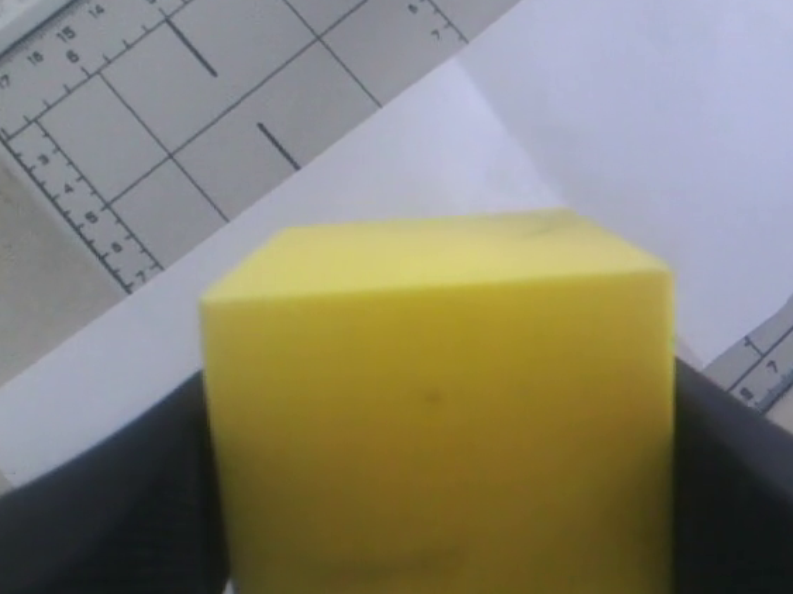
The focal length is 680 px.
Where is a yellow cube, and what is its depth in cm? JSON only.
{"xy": [441, 392], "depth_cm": 9.3}
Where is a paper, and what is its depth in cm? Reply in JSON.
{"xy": [645, 90], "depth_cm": 19.1}
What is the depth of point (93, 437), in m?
0.167
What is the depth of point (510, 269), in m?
0.101
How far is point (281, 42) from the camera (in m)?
0.190
